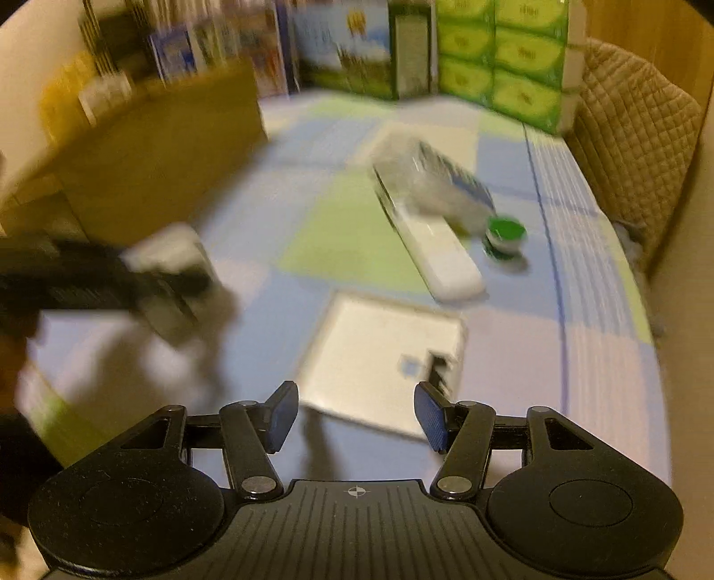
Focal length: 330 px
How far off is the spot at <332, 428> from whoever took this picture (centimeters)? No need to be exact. 18 cm
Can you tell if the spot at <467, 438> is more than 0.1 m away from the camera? no
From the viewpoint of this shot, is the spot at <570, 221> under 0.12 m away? no
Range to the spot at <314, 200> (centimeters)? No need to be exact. 32 cm
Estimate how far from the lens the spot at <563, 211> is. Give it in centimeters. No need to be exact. 30 cm
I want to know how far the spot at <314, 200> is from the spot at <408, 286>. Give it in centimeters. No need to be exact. 15 cm
